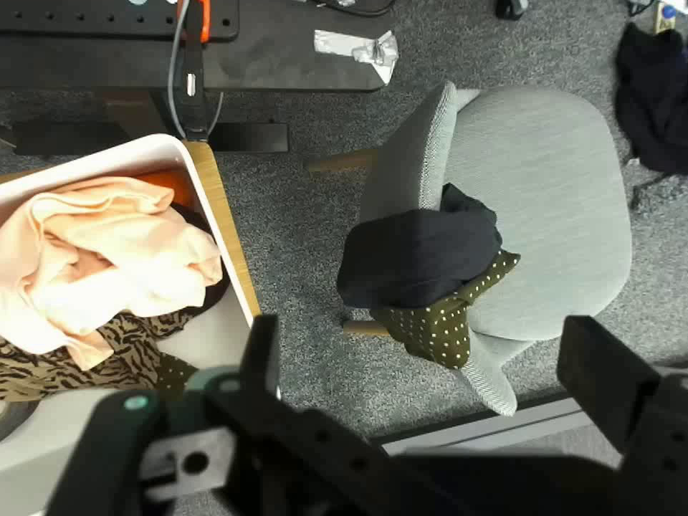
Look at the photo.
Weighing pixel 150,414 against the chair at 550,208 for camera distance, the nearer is pixel 150,414.
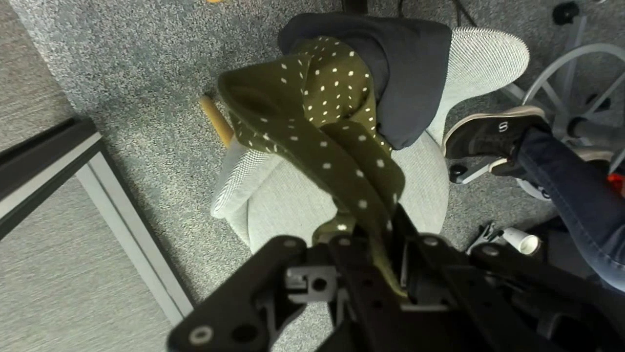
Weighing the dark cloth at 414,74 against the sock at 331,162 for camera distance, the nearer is the sock.
